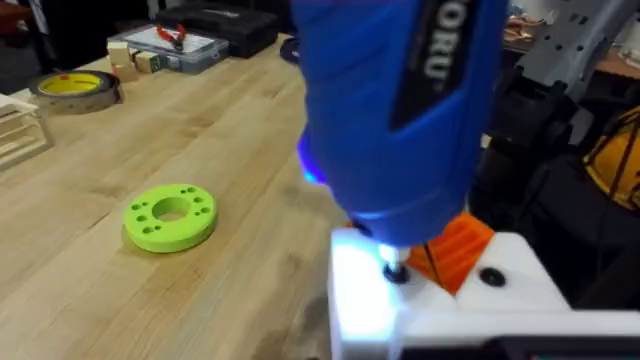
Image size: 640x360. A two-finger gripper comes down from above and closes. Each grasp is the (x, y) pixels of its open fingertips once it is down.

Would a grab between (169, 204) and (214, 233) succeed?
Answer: No

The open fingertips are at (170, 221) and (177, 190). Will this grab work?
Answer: Yes

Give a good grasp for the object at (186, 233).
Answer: [[167, 218], [212, 252]]

